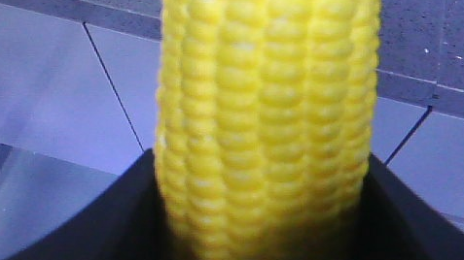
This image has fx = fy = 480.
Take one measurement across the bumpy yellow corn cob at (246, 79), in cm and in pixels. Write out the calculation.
True span ~ 4.4 cm
Opposite edges: (159, 75), (374, 85)
Apparent span = sqrt((374 - 159)**2 + (85 - 75)**2) = 215 px
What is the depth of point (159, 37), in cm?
50.8
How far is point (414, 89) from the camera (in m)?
0.471
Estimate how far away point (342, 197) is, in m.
0.098
